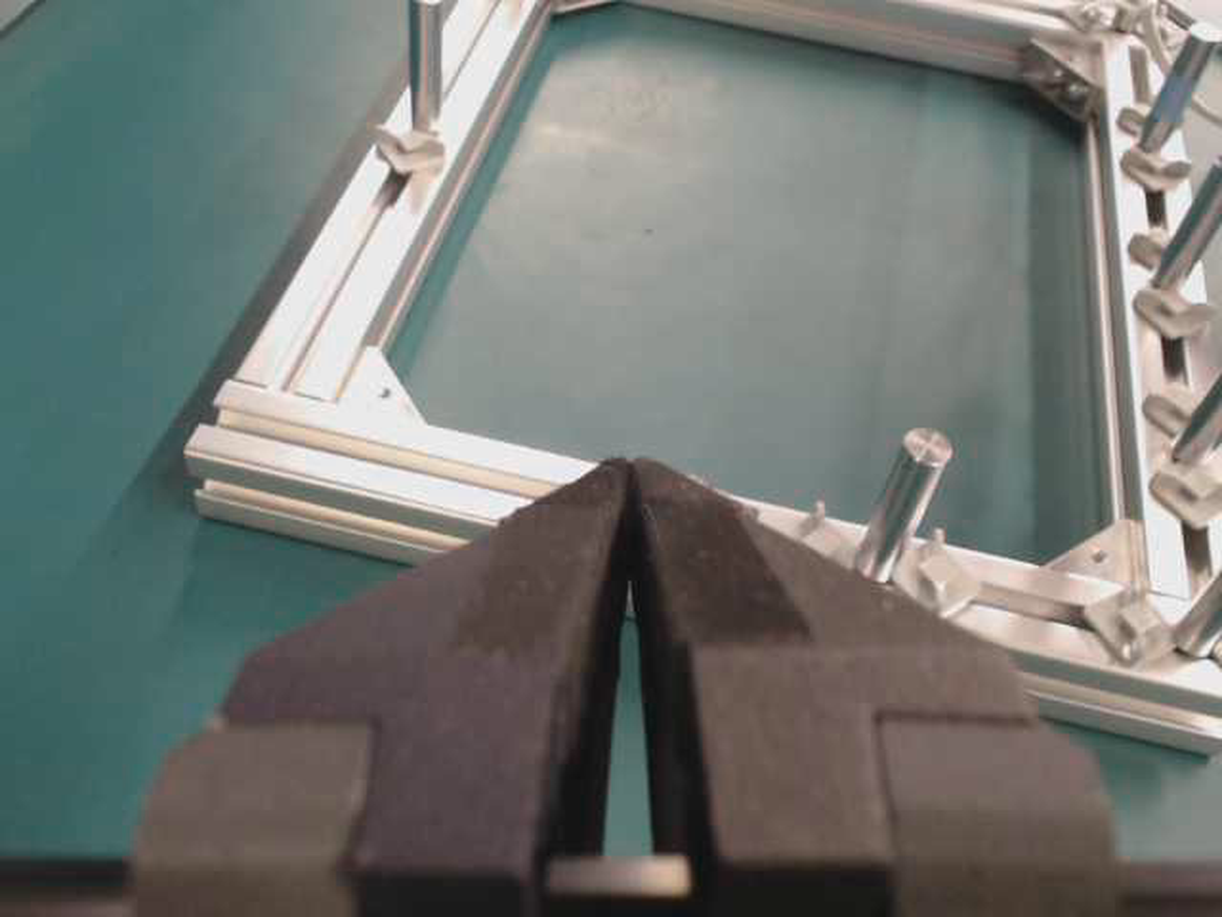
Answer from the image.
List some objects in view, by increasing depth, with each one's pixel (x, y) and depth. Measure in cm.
1. silver metal rod: [911, 484], 30.6 cm
2. silver metal rod: [1200, 631], 32.4 cm
3. silver metal clamp block: [927, 574], 33.7 cm
4. silver metal clamp block: [816, 532], 35.0 cm
5. silver metal rod: [1201, 432], 35.7 cm
6. silver aluminum frame: [314, 436], 36.5 cm
7. silver metal clamp block: [1171, 409], 38.7 cm
8. silver metal rod: [1190, 241], 40.1 cm
9. silver metal rod: [417, 39], 42.8 cm
10. silver metal rod: [1169, 109], 46.8 cm

